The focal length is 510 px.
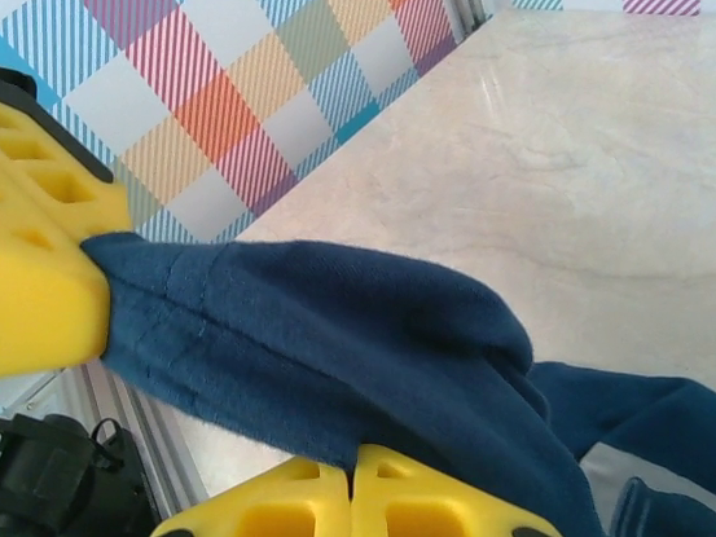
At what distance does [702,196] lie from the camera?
1.367ft

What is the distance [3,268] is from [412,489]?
67 millimetres

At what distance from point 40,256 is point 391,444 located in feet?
0.221

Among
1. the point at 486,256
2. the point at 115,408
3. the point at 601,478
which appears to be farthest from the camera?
the point at 115,408

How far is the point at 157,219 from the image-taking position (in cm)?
67.8

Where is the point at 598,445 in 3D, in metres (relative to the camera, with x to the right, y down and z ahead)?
(0.139, 0.103, 0.294)

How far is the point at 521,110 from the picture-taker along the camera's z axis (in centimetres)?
59.3

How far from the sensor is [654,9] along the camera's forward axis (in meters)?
0.595

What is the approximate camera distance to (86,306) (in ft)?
0.253

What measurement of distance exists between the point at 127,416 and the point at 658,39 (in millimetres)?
716

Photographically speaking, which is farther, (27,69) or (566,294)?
(27,69)

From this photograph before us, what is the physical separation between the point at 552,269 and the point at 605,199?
0.282 ft

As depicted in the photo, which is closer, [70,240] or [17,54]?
[70,240]

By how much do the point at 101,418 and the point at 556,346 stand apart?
493 millimetres

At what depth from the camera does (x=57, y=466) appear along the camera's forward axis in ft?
1.231

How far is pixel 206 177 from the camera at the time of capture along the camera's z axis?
69.4 centimetres

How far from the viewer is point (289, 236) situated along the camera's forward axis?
25.00 inches

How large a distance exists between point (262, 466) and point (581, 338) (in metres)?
0.281

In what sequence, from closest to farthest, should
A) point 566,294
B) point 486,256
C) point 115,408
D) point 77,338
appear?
point 77,338 → point 566,294 → point 486,256 → point 115,408

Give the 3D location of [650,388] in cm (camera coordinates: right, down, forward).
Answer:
(17.3, 7.1, 30.3)

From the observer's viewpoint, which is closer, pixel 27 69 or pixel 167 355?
pixel 167 355

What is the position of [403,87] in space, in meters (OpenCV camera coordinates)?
(0.072, -0.289, 0.820)

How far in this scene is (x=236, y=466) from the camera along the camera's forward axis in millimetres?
445
